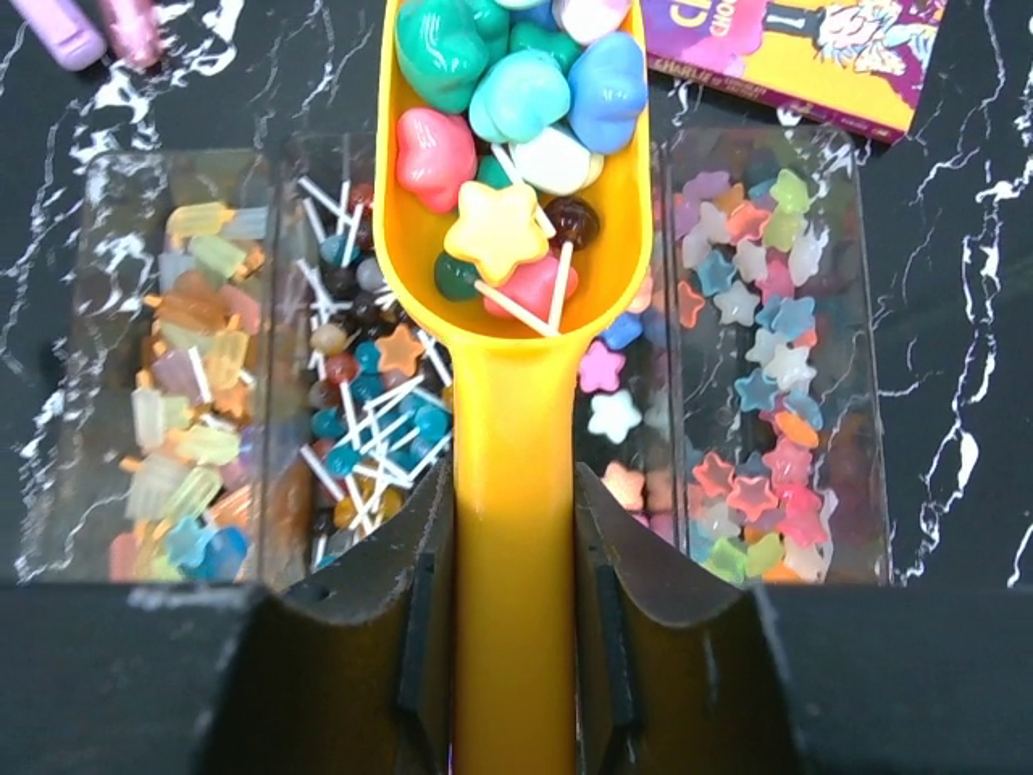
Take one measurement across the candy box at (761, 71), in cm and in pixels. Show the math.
Real span ≈ 13.0 cm
Edge pixels: (664, 71), (925, 71)
Span in the image = 925 − 664 = 261 px
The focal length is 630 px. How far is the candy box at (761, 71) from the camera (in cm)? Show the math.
Distance = focal length × real span ÷ span in the image = 630 × 13.0 ÷ 261 = 31.4 cm
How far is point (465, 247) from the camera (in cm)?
13.7
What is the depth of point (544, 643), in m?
0.110
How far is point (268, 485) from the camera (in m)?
0.253
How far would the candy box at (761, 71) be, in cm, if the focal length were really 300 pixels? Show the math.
Distance = focal length × real span ÷ span in the image = 300 × 13.0 ÷ 261 = 14.9 cm
